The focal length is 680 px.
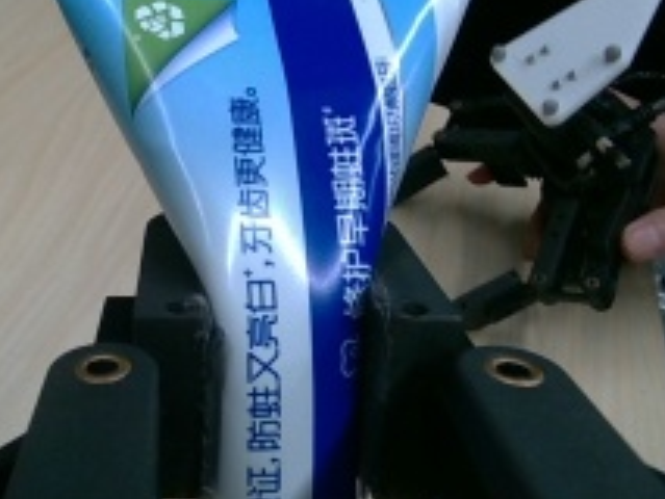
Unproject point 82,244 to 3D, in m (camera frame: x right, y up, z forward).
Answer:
(-0.129, 0.002, 0.334)

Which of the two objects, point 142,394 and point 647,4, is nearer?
point 142,394

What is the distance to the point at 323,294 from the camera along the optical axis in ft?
0.273

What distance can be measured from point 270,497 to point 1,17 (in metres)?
0.492

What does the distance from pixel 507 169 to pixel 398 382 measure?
336 millimetres

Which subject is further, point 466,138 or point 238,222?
point 466,138

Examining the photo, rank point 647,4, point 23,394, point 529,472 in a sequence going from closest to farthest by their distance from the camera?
1. point 529,472
2. point 23,394
3. point 647,4

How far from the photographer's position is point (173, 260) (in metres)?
0.087

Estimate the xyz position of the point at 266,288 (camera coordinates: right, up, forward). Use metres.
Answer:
(-0.008, -0.005, 0.081)

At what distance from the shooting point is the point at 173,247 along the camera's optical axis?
9.0 cm

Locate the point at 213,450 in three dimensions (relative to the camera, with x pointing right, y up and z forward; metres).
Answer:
(-0.015, -0.025, 0.083)

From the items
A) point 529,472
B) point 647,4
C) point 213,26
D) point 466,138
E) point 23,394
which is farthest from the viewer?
point 466,138

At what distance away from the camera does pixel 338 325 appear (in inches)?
3.30

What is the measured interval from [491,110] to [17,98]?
0.288 metres

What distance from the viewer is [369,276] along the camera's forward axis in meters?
0.085

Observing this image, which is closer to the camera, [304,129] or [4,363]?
[304,129]

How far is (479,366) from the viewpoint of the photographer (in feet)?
0.250

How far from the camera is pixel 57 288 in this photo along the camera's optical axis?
1.021ft

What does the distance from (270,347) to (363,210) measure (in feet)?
0.067

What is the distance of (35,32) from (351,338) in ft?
1.535

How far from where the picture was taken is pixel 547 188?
36.5 cm

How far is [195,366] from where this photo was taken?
7.7 centimetres

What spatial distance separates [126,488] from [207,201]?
0.122 ft
